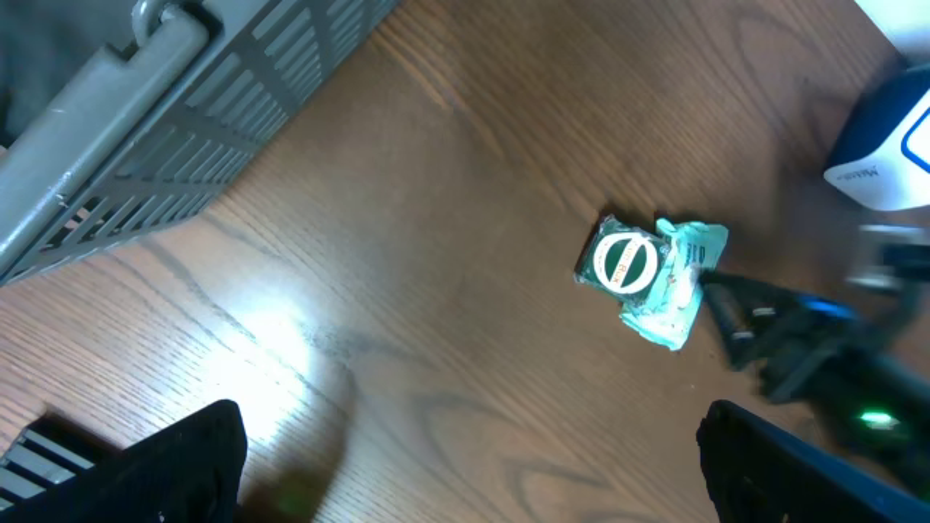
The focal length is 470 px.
| range to the teal packet at <660, 318> from gripper tips (m) | 0.371 |
